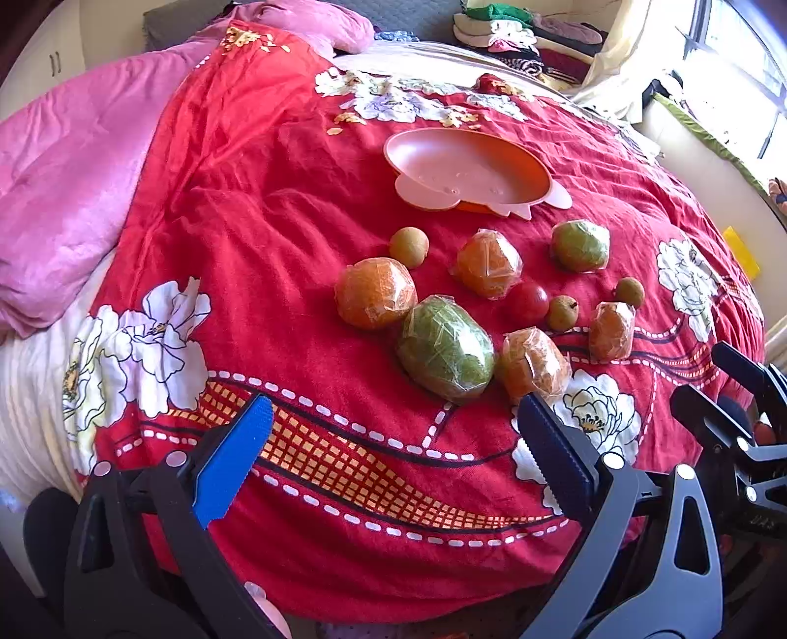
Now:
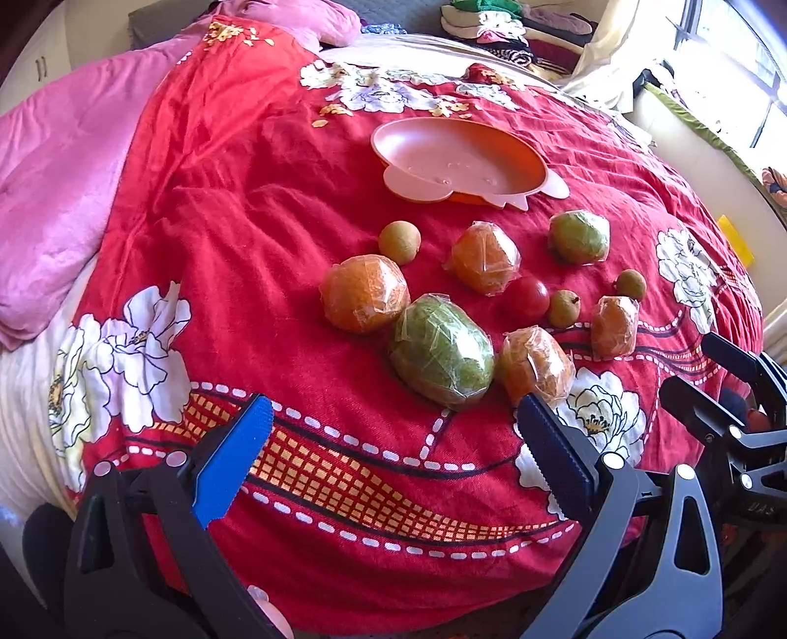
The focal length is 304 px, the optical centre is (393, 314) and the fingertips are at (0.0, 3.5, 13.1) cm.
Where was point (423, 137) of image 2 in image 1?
[433, 148]
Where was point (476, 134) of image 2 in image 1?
[485, 145]
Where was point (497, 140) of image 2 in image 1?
[504, 152]
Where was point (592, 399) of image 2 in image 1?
[588, 399]
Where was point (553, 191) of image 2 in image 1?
[556, 202]
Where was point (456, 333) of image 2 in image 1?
[458, 331]
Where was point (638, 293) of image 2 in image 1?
[636, 300]
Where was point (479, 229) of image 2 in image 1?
[484, 236]
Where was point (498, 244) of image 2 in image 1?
[501, 250]
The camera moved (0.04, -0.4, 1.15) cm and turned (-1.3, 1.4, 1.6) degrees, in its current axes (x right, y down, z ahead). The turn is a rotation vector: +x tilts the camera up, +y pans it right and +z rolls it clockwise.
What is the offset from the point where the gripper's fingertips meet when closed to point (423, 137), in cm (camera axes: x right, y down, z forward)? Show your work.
Match in image 1: (433, 148)
Lens distortion: too large to triangulate
Estimated depth ≈ 24.8 cm
Right of the camera ≈ 2.8 cm
Down from the camera ≈ -16.5 cm
From the fingertips = (right, down, depth) - fingertips = (2.8, -16.5, 24.8) - (0.0, 3.5, 13.1) = (2.8, -20.0, 11.7) cm
Would the fingertips close on that exact spot? no
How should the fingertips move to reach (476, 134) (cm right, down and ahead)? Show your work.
Match in image 1: (485, 145)
Lens distortion: too large to triangulate
Estimated depth ≈ 25.5 cm
Right of the camera ≈ 8.3 cm
Down from the camera ≈ -17.9 cm
From the fingertips = (right, down, depth) - fingertips = (8.3, -17.9, 25.5) - (0.0, 3.5, 13.1) = (8.3, -21.4, 12.4) cm
Would the fingertips close on that exact spot? no
